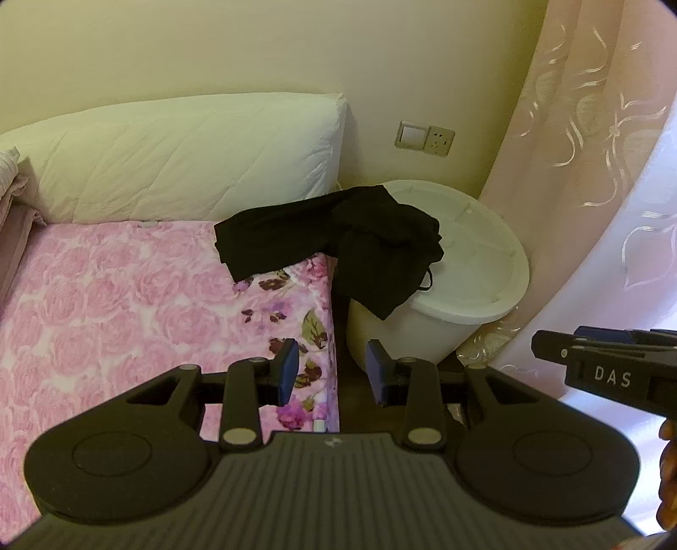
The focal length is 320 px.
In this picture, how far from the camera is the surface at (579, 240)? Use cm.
Approx. 55.3 cm.
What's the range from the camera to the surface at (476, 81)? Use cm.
Approx. 70.3 cm.
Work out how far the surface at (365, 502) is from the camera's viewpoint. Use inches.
Approx. 1.7 in.
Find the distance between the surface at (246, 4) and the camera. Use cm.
Approx. 54.3 cm.
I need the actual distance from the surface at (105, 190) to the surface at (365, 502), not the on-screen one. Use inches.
Approx. 34.2 in.
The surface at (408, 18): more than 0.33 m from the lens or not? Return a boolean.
True
